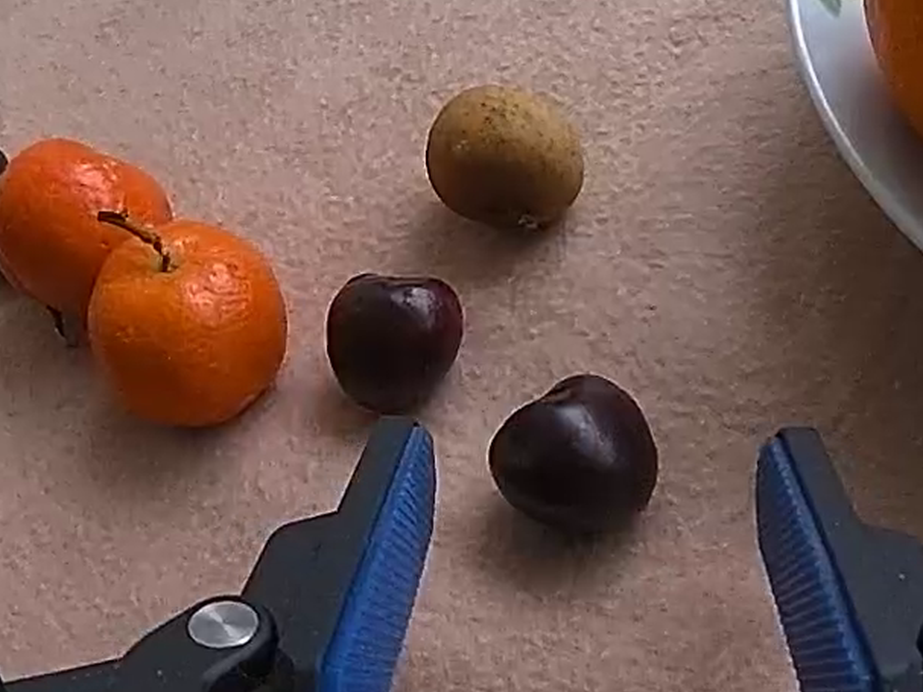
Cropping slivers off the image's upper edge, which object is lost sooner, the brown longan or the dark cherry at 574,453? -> the brown longan
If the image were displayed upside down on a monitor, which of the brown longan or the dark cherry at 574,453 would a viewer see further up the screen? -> the dark cherry
